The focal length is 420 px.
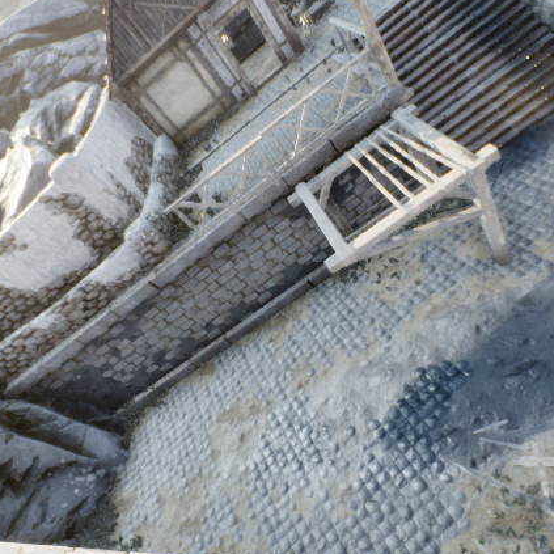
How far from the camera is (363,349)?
33.7 feet

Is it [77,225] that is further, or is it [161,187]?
[161,187]

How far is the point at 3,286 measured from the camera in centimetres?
1196

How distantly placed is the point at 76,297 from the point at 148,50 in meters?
8.00

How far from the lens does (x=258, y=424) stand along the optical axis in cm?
1069

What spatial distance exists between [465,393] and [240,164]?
28.2 feet

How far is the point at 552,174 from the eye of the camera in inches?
401

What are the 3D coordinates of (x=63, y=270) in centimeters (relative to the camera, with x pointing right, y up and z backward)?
(-612, 15, -1213)

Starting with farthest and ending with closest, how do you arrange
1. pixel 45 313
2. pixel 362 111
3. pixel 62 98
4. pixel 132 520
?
pixel 62 98
pixel 45 313
pixel 132 520
pixel 362 111

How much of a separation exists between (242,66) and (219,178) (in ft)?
25.5

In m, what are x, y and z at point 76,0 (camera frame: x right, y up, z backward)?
(-13.62, 18.70, -29.77)

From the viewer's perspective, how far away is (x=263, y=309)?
1266cm

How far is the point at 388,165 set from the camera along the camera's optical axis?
441 inches

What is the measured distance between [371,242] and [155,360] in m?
8.28

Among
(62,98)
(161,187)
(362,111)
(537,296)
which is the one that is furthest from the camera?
(62,98)

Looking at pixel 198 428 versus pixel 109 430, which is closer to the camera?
pixel 198 428

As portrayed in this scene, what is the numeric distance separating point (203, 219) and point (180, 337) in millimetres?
4010

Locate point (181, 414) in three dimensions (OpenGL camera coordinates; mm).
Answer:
(-2901, -4203, -12561)

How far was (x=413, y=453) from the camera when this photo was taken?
812cm

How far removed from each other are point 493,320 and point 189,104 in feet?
39.3

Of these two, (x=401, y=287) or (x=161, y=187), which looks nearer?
(x=401, y=287)

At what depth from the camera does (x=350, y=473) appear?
28.2 feet

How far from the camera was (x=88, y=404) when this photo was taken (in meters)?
13.6
